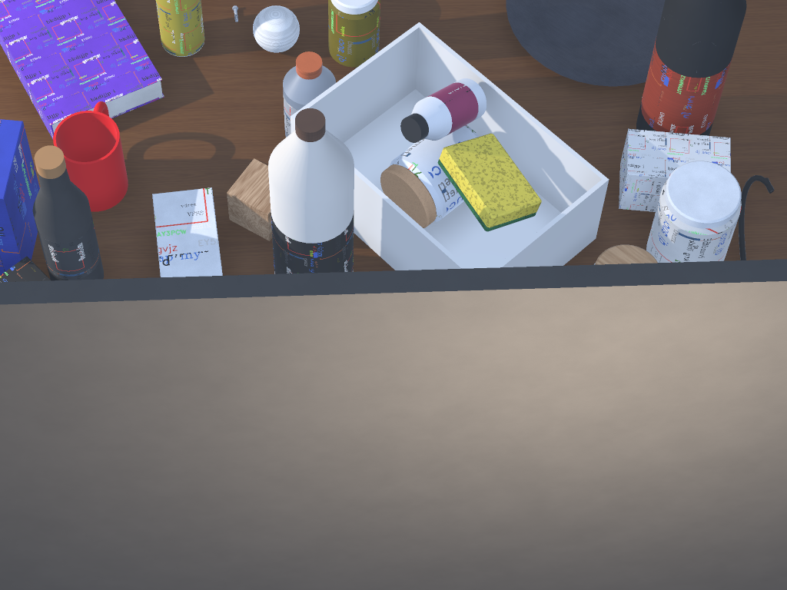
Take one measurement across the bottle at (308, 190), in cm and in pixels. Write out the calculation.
True size ≈ 8.6 cm
Edge pixels: (269, 192), (353, 189)
Size in pixels = √((353 - 269)² + (192 - 189)²) = 84 px
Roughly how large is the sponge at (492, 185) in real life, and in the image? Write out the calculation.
True size ≈ 11.0 cm
Edge pixels: (462, 142), (517, 221)
Size in pixels = √((517 - 462)² + (221 - 142)²) = 96 px
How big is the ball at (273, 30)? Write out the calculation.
True size ≈ 5.6 cm
Edge pixels: (259, 45), (292, 12)
Size in pixels = √((292 - 259)² + (45 - 12)²) = 47 px
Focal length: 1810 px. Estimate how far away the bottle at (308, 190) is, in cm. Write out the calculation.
Depth = focal length × true size / size in pixels = 1810 × 8.6 / 84 = 185.3 cm
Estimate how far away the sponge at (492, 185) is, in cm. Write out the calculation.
Depth = focal length × true size / size in pixels = 1810 × 11.0 / 96 = 207.4 cm
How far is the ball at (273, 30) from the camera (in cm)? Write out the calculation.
Depth = focal length × true size / size in pixels = 1810 × 5.6 / 47 = 215.7 cm
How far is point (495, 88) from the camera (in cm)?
204.8
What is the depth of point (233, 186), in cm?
204.8
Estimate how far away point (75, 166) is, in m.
2.016
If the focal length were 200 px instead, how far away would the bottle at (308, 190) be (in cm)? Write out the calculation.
Depth = focal length × true size / size in pixels = 200 × 8.6 / 84 = 20.5 cm
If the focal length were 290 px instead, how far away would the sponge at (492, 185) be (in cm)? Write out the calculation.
Depth = focal length × true size / size in pixels = 290 × 11.0 / 96 = 33.2 cm
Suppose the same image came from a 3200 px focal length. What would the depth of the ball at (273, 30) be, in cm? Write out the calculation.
Depth = focal length × true size / size in pixels = 3200 × 5.6 / 47 = 381.3 cm
